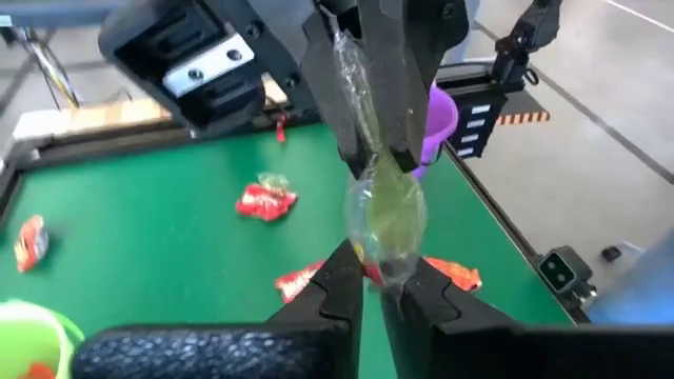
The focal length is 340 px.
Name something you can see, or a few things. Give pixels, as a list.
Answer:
- pale clear-greenish candy (389, 215)

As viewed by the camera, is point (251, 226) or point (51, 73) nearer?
point (251, 226)

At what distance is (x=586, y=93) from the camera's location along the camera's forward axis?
7.520ft

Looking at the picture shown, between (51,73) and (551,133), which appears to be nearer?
(51,73)

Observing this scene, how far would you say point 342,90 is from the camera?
0.087 m

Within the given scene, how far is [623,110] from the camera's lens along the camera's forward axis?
2.164 metres

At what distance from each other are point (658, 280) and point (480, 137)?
540 millimetres

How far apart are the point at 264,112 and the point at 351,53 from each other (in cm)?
62.2

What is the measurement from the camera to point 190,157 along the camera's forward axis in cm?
60.4

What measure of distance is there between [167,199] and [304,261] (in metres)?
0.248

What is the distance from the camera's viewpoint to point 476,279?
0.440 metres

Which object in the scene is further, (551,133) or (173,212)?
(551,133)

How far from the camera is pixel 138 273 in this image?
0.450 meters

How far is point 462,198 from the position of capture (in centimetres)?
55.3

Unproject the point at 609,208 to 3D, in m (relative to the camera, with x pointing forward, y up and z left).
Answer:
(1.616, -0.077, -1.288)

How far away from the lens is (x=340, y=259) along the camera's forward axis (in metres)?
0.087

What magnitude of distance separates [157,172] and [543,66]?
282.7 cm

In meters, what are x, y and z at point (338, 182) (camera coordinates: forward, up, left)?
(0.571, 0.017, 0.003)
